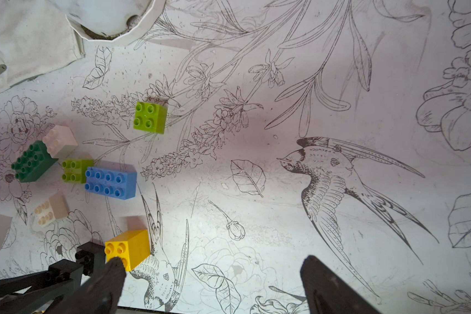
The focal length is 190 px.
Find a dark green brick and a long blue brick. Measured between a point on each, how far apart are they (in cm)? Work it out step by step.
Dark green brick: pixel (32, 161), depth: about 27.3 cm
Long blue brick: pixel (110, 180), depth: about 23.3 cm
Offset in the image plane: about 13.7 cm
Depth offset = 27.3 - 23.3 = 4.0 cm
Distance = sqrt(offset in the image plane^2 + depth offset^2) = sqrt(13.7^2 + 4.0^2) = 14.3 cm
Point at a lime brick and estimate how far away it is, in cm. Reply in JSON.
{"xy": [75, 169], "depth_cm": 25.3}
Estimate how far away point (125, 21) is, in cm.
23.3
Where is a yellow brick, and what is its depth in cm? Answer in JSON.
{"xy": [127, 247], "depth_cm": 21.0}
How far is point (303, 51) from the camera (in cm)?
19.3
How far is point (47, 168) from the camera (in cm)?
29.1
